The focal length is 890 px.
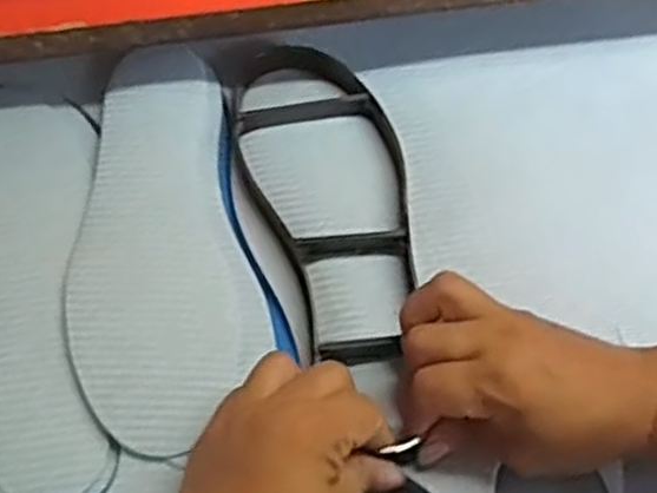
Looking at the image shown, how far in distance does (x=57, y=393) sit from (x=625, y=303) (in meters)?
0.361

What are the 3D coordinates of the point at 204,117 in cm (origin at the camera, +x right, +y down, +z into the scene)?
(-7.6, -8.0, 55.1)

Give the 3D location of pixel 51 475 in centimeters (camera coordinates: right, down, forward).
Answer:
(-14.0, 11.6, 45.1)

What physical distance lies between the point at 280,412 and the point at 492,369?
98mm

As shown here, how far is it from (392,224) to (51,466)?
227mm

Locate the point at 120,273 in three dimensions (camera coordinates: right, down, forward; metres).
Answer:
(-0.116, 0.015, 0.499)

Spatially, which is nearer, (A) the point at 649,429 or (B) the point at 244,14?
(A) the point at 649,429

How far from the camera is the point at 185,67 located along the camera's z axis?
0.575 m

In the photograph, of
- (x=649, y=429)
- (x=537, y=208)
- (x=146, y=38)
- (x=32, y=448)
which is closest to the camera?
(x=649, y=429)

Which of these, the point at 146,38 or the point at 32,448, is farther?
the point at 146,38

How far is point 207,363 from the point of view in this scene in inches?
18.74

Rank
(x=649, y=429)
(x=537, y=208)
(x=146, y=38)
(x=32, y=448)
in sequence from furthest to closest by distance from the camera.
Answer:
(x=537, y=208)
(x=146, y=38)
(x=32, y=448)
(x=649, y=429)

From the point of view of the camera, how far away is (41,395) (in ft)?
1.543

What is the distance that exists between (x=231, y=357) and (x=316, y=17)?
208mm

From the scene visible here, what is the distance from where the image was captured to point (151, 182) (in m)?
0.526

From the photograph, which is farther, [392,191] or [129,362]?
[392,191]

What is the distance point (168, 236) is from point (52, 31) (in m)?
0.133

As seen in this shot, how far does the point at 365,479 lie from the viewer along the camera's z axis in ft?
1.391

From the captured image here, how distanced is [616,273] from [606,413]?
0.210m

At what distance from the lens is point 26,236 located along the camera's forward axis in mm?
517

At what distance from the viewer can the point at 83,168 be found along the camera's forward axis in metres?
0.537

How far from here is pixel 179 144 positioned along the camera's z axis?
0.537 m

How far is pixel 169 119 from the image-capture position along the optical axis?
21.41 inches
